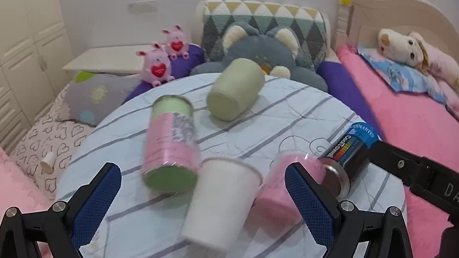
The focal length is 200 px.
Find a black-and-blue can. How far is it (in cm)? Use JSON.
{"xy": [349, 156], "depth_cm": 17.7}
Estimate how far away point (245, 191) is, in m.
0.176
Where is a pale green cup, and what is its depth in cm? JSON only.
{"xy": [235, 88], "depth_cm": 30.8}
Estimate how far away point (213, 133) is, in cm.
30.9
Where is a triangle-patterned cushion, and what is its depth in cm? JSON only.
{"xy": [264, 19], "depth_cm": 89.6}
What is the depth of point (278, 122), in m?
0.319
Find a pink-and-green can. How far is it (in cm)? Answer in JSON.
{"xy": [172, 150], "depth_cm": 21.1}
